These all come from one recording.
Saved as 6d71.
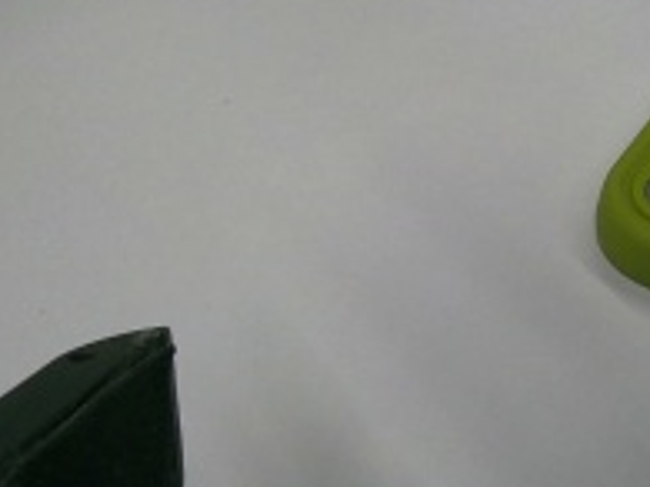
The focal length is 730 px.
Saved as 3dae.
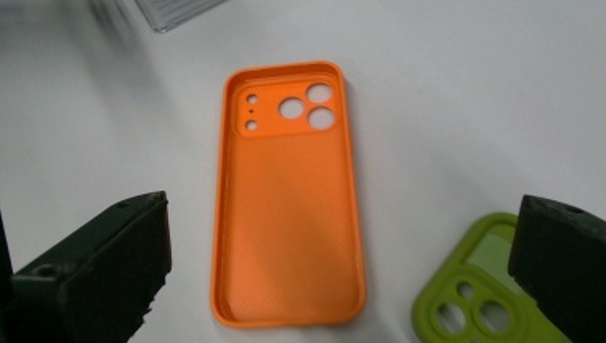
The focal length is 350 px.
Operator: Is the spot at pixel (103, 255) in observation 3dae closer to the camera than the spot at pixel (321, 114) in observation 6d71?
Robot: yes
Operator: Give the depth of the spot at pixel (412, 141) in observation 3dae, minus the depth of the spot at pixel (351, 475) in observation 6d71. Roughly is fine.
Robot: 0.07 m
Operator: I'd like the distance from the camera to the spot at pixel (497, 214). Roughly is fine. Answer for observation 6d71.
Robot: roughly 0.15 m
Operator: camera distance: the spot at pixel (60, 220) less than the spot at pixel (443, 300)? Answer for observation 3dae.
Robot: no
